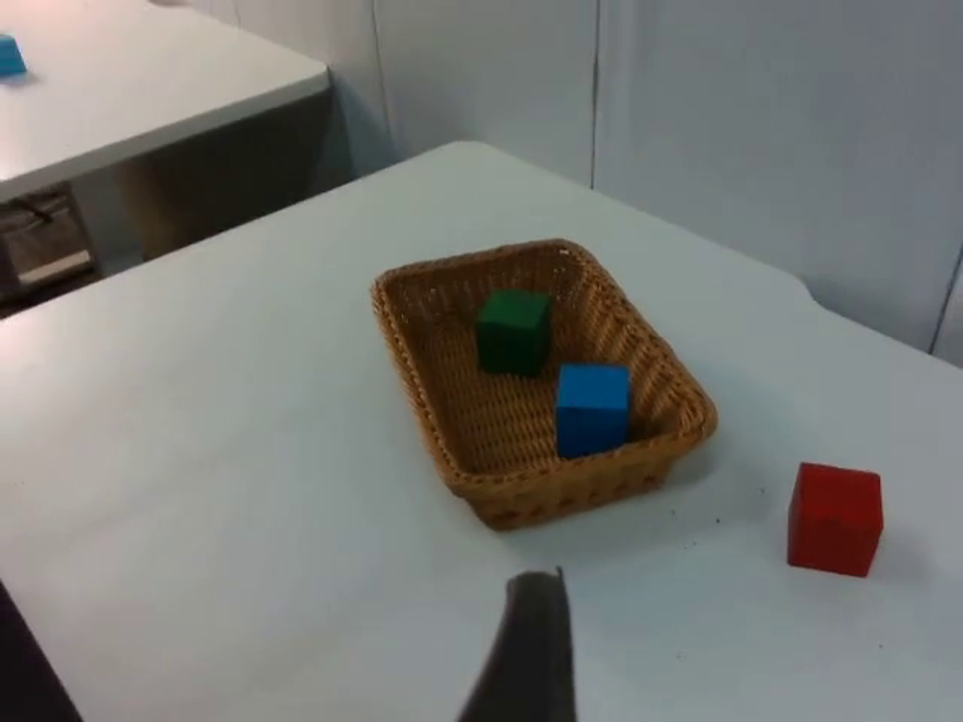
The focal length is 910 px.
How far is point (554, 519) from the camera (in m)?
0.637
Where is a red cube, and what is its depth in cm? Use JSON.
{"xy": [834, 516], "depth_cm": 56.5}
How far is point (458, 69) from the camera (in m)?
1.110
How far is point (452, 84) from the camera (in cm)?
113.4
